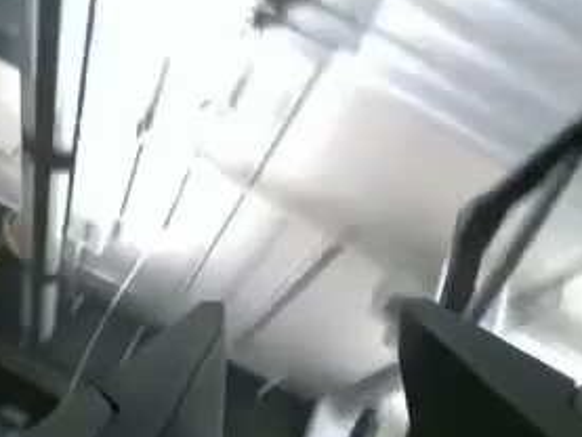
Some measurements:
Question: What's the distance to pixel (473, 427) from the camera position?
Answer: around 8.0 cm

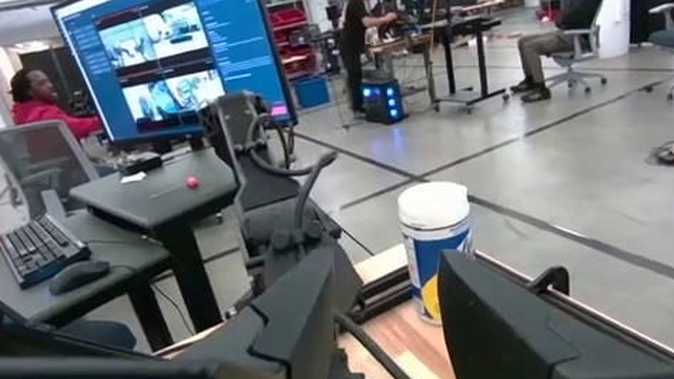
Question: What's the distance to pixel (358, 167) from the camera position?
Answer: around 431.2 cm

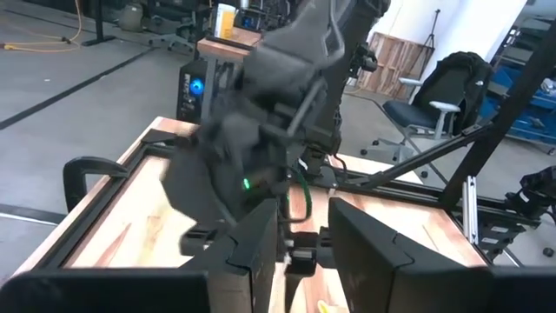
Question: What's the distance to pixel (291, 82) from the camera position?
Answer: around 24.3 cm

